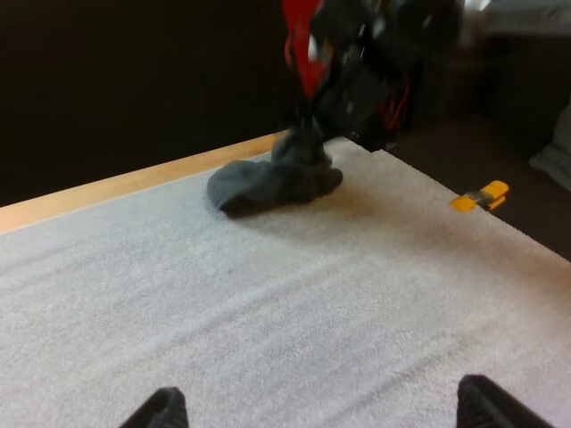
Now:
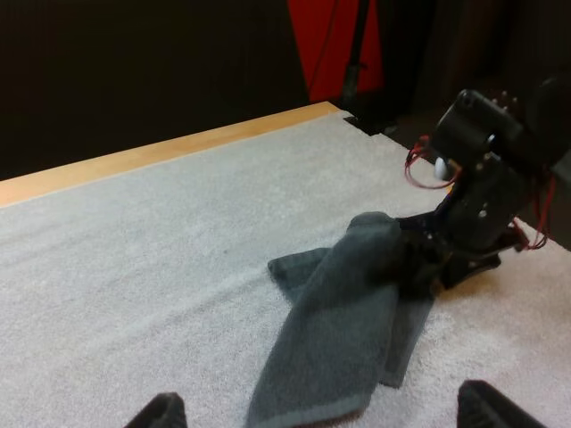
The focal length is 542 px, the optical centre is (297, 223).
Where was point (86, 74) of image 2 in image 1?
[90, 98]
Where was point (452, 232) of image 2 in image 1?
moved
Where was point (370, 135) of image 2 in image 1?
[371, 152]
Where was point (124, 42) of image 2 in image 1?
[127, 66]
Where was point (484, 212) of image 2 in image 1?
moved
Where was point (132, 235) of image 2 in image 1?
[137, 257]
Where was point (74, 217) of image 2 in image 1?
[79, 239]
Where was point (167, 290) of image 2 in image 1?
[172, 311]
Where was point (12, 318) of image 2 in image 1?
[19, 343]
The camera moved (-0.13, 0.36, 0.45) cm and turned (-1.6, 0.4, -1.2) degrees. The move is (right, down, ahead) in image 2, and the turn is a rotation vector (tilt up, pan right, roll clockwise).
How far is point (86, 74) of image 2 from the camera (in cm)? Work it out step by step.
In image 1: (90, 98)
Lens distortion: small
With the camera's turn undone = (90, 98) rotated by (1.6, -0.4, 1.2) degrees = (87, 77)
Disparity in y = 77 − 74 = 3 px, too small to triangulate
Estimated depth ≈ 93.9 cm
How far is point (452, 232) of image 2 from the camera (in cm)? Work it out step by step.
In image 1: it moved, so can't triangulate
Estimated depth ≈ 53.9 cm
